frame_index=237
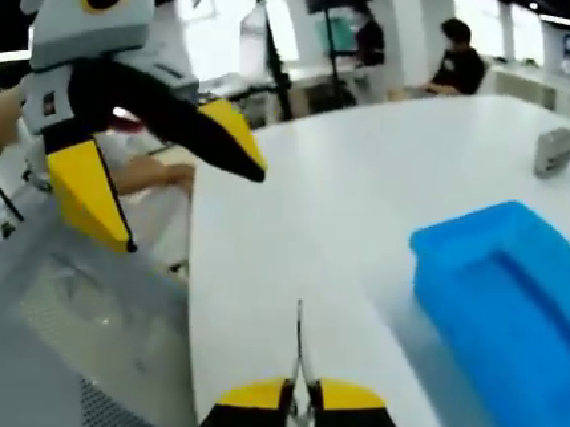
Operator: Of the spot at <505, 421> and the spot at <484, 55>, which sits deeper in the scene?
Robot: the spot at <484, 55>
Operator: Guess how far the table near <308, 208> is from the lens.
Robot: 33.3 centimeters
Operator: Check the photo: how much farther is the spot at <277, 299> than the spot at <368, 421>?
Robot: 16.4 centimeters
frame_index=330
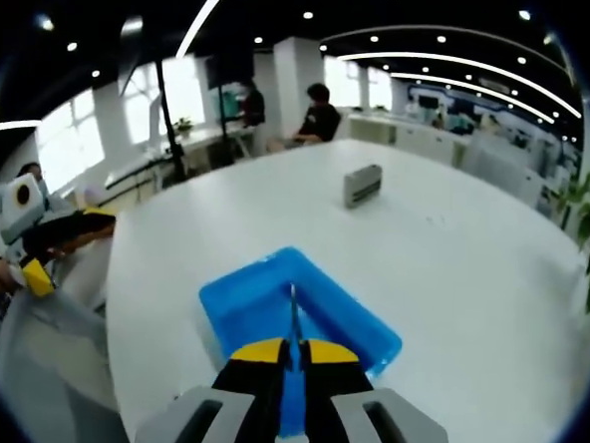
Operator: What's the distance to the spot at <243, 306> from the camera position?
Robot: 23.6 centimeters
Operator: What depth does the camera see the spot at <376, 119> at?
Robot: 262.2 centimeters
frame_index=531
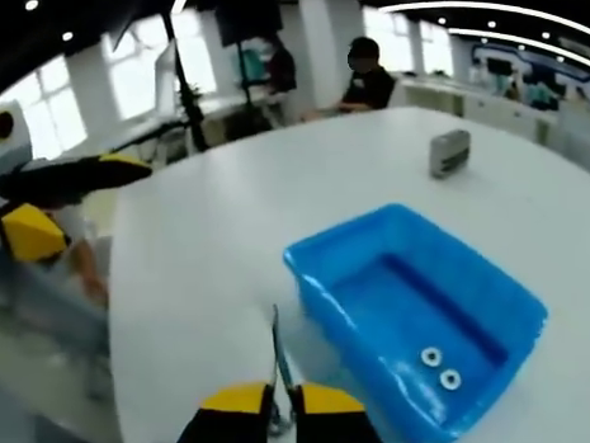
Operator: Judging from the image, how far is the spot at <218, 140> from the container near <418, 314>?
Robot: 271.1 centimeters
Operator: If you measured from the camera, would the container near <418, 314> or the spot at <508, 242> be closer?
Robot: the container near <418, 314>
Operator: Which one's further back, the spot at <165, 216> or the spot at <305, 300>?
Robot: the spot at <165, 216>
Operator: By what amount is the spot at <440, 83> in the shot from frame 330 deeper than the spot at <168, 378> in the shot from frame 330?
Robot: 334.4 centimeters
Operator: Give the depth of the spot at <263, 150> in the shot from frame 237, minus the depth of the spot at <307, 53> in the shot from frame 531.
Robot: -308.3 centimeters
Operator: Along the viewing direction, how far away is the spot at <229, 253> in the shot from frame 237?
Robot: 29.2 centimeters
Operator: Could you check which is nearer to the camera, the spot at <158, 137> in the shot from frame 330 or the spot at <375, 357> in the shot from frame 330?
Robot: the spot at <375, 357> in the shot from frame 330
